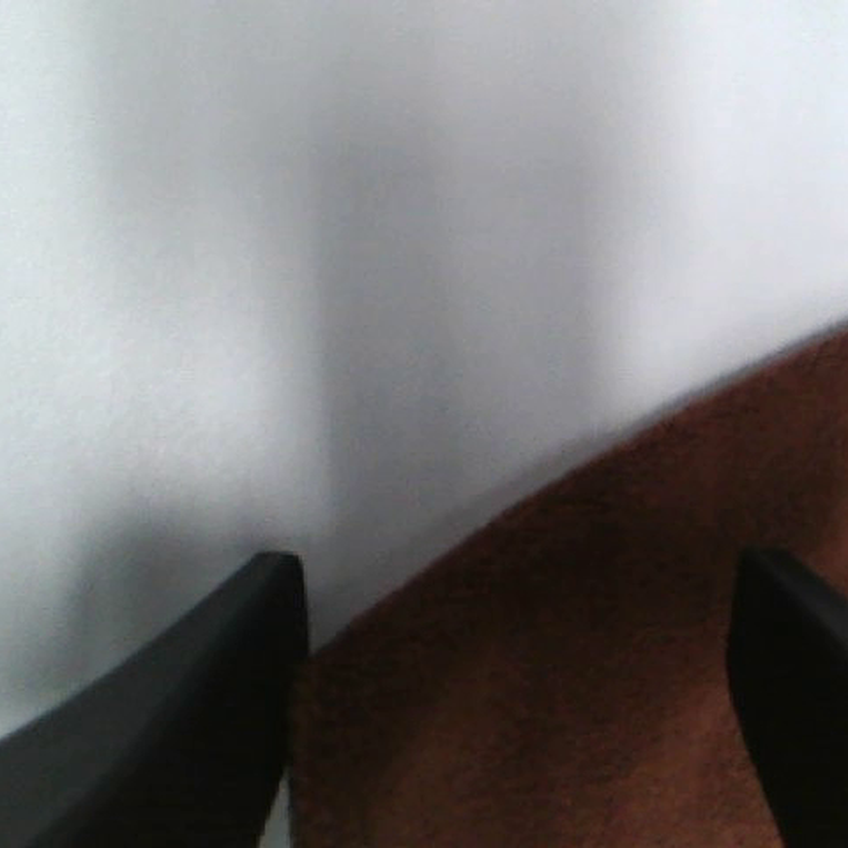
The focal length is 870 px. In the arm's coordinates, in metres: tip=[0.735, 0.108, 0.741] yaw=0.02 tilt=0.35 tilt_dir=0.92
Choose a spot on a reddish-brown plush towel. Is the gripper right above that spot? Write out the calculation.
Reddish-brown plush towel: pixel (529, 698)
Where the gripper would land: (507, 603)
Offset right in the image ~ 0.004 m
Offset up in the image ~ -0.014 m
Image right, in the arm's axes = (cos(yaw), sin(yaw)) = (cos(0.02), sin(0.02)) = (1.000, 0.020)
Image up, in the arm's axes = (-sin(yaw), cos(yaw)) = (-0.020, 1.000)
Move = offset right * image right + offset up * image up = 0.004 * (1.000, 0.020) + (-0.014) * (-0.020, 1.000) = (0.004, -0.014) m
Target = tip + move = (0.735, 0.108) + (0.004, -0.014) = (0.739, 0.094) m
Distance to move = sqrt(0.004**2 + (-0.014)**2) = 0.015 m
Lined up (within 0.02 m)? 0.015 < 0.02, so yes
